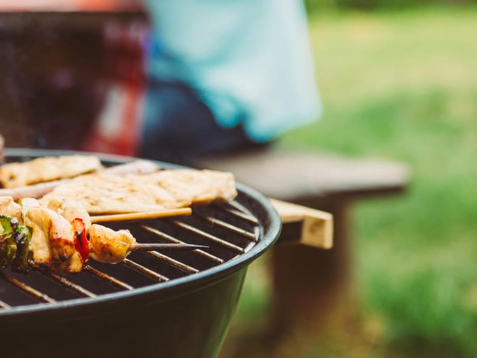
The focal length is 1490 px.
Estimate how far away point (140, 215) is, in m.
1.337
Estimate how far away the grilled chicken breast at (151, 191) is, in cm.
140.7
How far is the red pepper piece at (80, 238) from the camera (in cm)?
129.4
